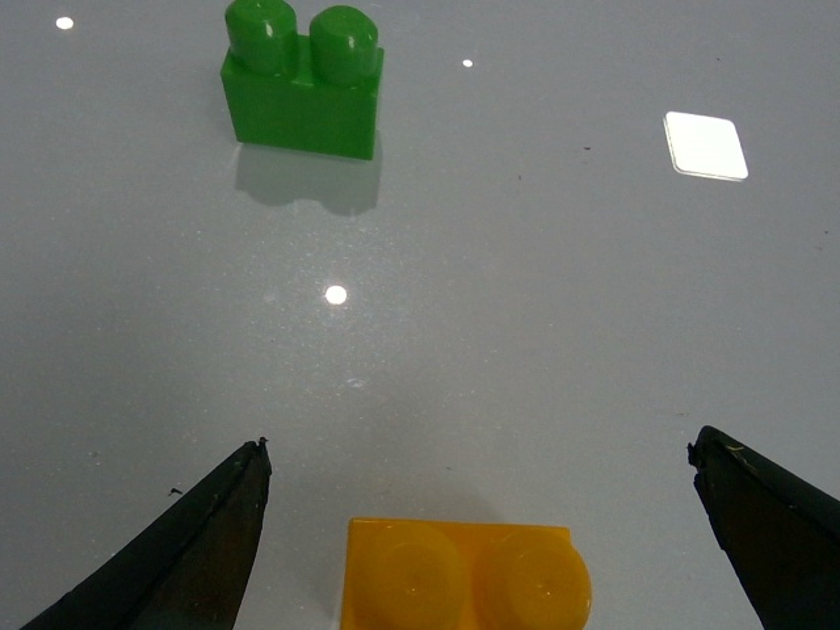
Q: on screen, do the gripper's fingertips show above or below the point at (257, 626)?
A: Above.
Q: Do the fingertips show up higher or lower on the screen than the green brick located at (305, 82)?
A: Lower.
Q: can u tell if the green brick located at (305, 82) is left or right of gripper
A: Left.
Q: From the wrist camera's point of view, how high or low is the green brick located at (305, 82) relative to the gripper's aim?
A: 4.9 centimeters up.
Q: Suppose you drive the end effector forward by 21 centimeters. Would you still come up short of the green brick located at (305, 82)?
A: No.
